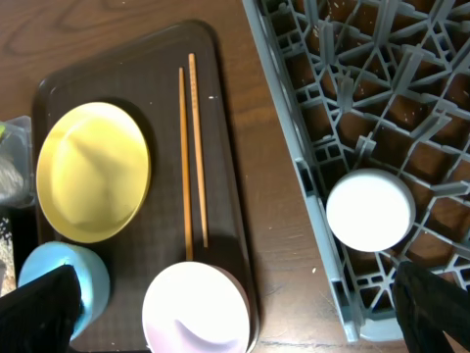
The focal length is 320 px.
<question>open gripper how much for the small white cup? Tell me briefly.</question>
<answer>Just about 2.3 inches.</answer>
